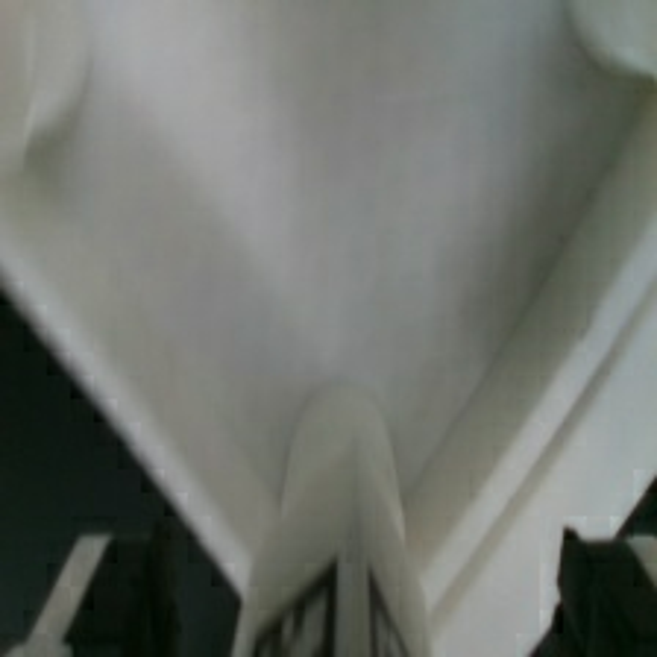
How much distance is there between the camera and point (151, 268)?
13.5cm

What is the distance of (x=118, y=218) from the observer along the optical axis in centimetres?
13.4

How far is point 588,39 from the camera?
0.12 metres

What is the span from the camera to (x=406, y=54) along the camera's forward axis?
126 millimetres

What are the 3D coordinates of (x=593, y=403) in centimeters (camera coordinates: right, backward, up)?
(6.4, -11.5, -1.1)

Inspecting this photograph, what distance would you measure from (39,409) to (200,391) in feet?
0.17

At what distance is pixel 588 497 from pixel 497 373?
29 mm

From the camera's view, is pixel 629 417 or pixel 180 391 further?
pixel 180 391

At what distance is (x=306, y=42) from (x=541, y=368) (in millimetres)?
79

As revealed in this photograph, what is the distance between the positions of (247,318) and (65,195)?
55 mm

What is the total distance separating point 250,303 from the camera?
0.449 feet

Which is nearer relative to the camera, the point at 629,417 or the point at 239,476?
the point at 629,417

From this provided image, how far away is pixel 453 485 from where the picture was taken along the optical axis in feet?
0.43

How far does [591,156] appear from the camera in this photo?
0.424 feet

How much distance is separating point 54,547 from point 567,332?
6.23 inches

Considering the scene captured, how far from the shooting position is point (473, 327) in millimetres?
137

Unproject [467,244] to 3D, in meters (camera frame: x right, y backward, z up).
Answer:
(0.039, -0.134, 0.013)

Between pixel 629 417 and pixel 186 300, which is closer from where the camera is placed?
pixel 629 417

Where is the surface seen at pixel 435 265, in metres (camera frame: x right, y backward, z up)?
(0.030, -0.135, 0.009)

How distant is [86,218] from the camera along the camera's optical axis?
134mm

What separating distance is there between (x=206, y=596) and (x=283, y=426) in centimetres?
4.3
